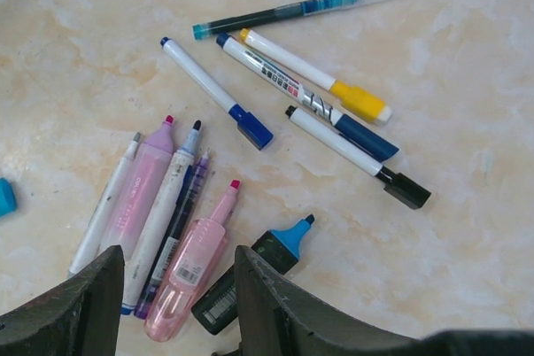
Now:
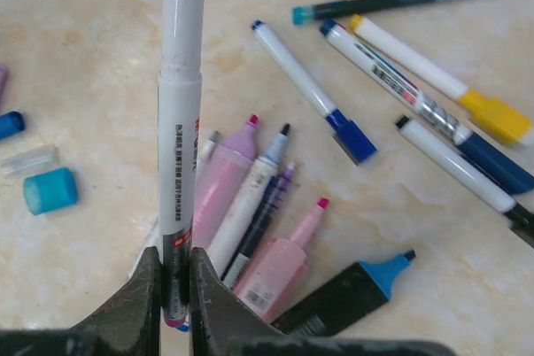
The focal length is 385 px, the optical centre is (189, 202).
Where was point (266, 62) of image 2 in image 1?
[176, 71]
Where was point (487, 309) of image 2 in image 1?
[377, 257]
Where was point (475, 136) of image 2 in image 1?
[346, 117]
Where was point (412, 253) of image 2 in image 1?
[311, 218]
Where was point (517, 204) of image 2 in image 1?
[384, 167]
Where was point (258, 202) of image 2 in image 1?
[179, 188]
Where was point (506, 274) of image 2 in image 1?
[386, 227]
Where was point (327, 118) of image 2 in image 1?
[230, 112]
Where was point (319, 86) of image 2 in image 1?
[221, 87]
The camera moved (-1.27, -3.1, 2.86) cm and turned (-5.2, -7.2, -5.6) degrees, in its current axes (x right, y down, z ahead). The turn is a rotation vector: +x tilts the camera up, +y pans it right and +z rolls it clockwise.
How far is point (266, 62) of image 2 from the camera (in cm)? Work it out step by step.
Same point in image 1: (176, 71)
Lens distortion: small
Without the rotation = (176, 71) rotated by (5.2, 7.2, 5.6) degrees = (240, 31)
Shift in y = 31 - 62 = -31 px
Pixels from centre = 31 - 202 = -171 px
Depth = (focal length · move down - pixels from centre · move ahead) / shift = (385 · (-3.1) - (-171) · 2.86) / (-31) = (-1193.5 - (-489.06)) / (-31) = -704.44 / (-31) = 22.7 cm
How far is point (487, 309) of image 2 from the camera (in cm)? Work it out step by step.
Same point in image 1: (377, 257)
Lens distortion: small
Without the rotation = (377, 257) rotated by (5.2, 7.2, 5.6) degrees = (433, 246)
Shift in y = 246 - 309 = -63 px
Pixels from centre = 246 - 202 = 44 px
Depth = (focal length · move down - pixels from centre · move ahead) / shift = (385 · (-3.1) - 44 · 2.86) / (-63) = (-1193.5 - 125.84) / (-63) = -1319.34 / (-63) = 20.9 cm
